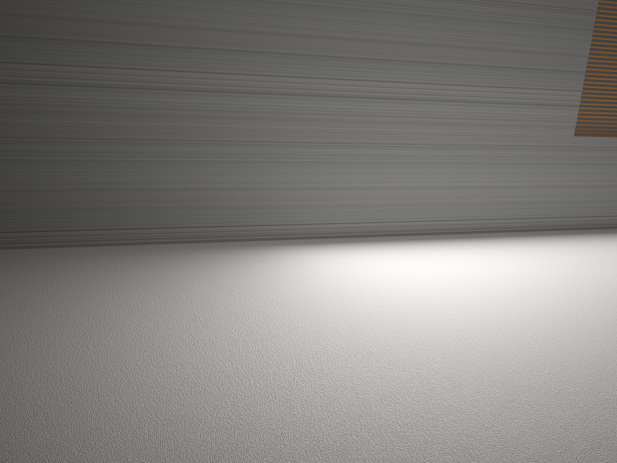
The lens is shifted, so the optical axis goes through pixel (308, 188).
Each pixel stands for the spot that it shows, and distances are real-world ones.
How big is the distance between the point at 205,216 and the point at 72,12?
4.08 ft

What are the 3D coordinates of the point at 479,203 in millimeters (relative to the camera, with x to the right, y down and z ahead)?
(1128, 96, 3504)

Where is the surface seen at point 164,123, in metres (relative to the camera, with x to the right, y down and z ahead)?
(-0.77, -0.35, 2.85)

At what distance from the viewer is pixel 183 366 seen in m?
1.88

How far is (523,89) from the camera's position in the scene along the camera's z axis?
337cm

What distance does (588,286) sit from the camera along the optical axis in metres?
2.80

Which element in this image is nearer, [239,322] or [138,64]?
[239,322]

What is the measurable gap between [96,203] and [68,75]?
2.22 feet

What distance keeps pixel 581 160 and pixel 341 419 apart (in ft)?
9.16

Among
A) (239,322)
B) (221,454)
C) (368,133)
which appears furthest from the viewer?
(368,133)

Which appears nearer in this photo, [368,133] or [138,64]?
[138,64]

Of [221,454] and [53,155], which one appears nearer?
[221,454]

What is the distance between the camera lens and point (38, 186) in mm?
2769

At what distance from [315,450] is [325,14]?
2215mm

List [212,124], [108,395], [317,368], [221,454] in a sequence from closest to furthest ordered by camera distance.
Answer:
[221,454], [108,395], [317,368], [212,124]

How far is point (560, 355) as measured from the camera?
2.10 meters

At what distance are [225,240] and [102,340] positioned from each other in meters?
1.17

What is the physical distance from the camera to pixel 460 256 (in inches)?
123

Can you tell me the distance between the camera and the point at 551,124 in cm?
349

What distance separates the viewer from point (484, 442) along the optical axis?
1593 mm

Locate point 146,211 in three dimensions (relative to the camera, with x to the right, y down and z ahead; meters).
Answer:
(-0.90, 0.13, 2.95)

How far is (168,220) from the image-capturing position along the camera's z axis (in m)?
2.99

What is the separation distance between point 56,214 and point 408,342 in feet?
6.34
